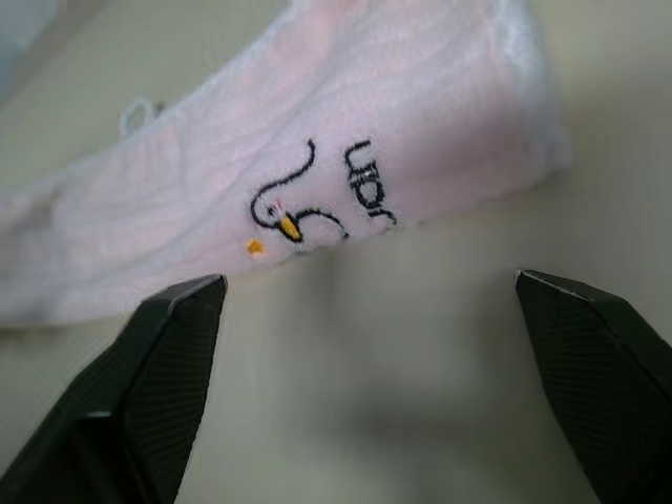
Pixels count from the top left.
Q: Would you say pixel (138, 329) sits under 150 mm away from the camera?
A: Yep
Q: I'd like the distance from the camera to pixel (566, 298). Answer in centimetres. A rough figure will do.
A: 8 cm.
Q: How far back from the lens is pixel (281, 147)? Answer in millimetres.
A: 118 mm.
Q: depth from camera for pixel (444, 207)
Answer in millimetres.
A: The depth is 109 mm.
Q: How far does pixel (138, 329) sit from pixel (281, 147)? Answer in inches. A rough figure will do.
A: It's about 3 in.
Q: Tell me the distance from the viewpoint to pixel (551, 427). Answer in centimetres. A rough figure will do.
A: Looks like 8 cm.
